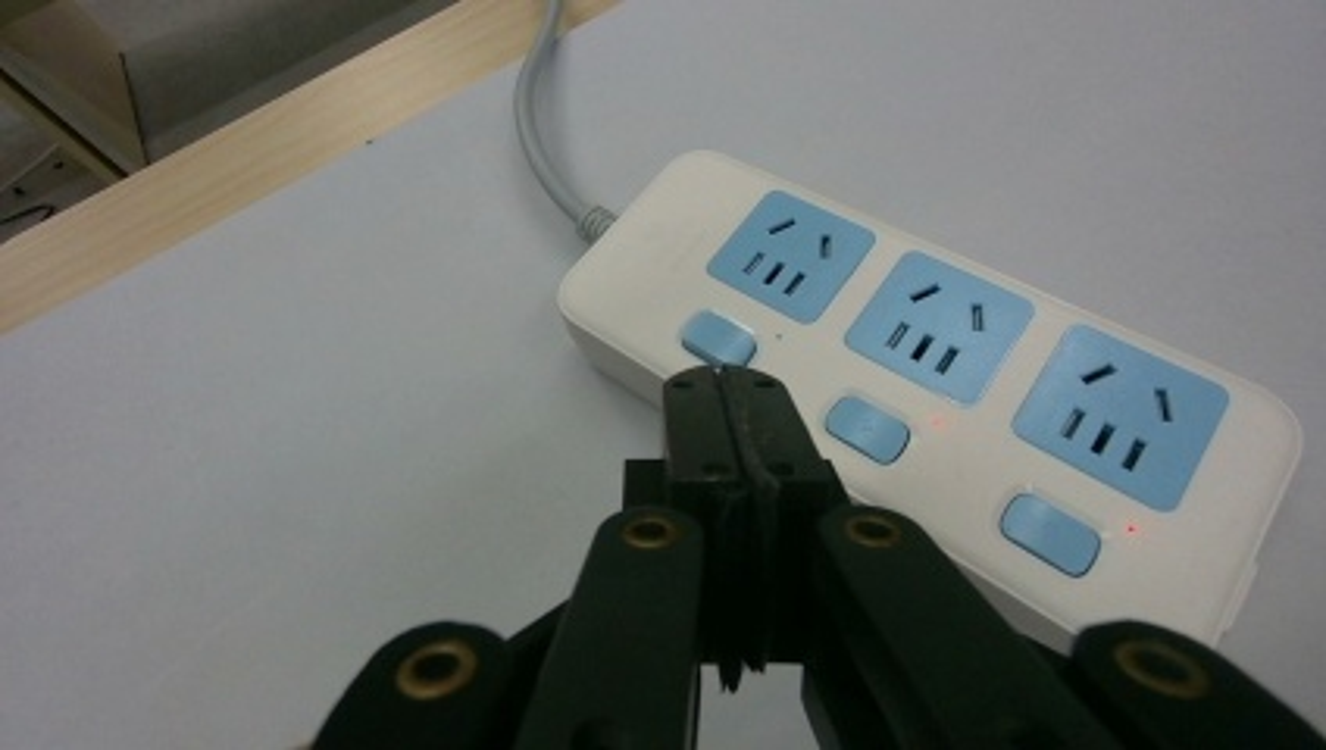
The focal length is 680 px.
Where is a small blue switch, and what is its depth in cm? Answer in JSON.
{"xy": [1036, 526], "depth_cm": 13.9}
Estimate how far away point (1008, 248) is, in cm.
20.6
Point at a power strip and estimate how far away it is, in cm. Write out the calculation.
Position in the image: (1080, 454)
Opposite edges: (578, 264), (1252, 557)
Span in pixels = sqrt((1252 - 578)**2 + (557 - 264)**2) = 735 px
Physical span ~ 16.6 cm
Depth = focal length * physical span / span in pixels = 680 * 16.6 / 735 = 15.4 cm
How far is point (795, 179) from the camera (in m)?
0.23
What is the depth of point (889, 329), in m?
0.17
